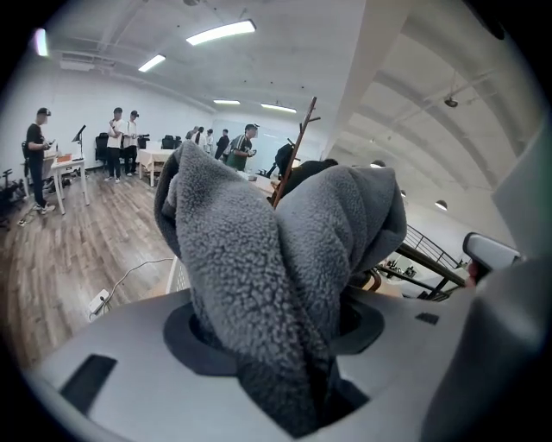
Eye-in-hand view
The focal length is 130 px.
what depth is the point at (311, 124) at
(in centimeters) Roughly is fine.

429

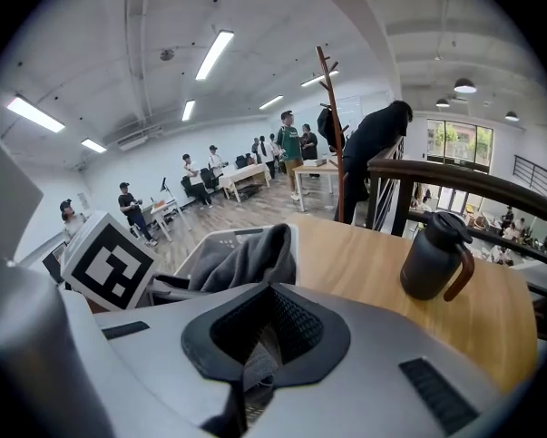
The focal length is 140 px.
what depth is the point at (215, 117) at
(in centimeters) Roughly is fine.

405

